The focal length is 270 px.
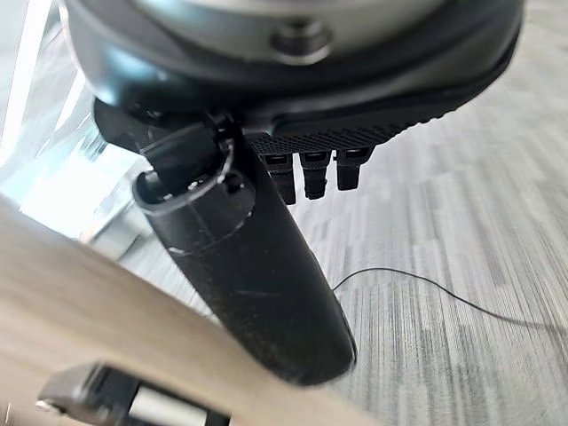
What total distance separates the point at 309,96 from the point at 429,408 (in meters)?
0.803

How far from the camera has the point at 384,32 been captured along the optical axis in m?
0.043

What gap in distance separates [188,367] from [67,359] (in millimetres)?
38

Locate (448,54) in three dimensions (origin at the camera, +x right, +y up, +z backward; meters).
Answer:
(0.029, 0.029, -0.047)

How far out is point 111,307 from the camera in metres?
0.087

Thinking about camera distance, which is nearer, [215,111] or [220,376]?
[215,111]

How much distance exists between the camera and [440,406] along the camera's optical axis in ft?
1.994

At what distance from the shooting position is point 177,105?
5.0 cm

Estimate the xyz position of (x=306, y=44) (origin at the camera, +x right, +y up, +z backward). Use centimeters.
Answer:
(0.4, 2.8, -4.3)

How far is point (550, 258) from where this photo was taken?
647 millimetres

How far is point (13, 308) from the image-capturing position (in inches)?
2.87

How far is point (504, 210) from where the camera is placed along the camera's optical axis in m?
0.805

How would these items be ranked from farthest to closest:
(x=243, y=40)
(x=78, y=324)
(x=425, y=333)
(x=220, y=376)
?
(x=425, y=333) → (x=220, y=376) → (x=78, y=324) → (x=243, y=40)

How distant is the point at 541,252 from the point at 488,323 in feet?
0.747

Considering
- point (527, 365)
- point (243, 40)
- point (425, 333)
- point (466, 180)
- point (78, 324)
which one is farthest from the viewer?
point (466, 180)

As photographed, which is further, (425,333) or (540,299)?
(425,333)

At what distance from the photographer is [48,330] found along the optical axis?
7.9 cm

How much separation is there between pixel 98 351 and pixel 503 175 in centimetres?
113.5

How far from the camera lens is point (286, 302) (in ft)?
0.217

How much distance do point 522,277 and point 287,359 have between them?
2.770 feet

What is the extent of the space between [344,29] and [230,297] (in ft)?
0.181

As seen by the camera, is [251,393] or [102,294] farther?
[251,393]

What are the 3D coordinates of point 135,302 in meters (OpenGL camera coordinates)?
(-0.051, -0.028, -0.094)
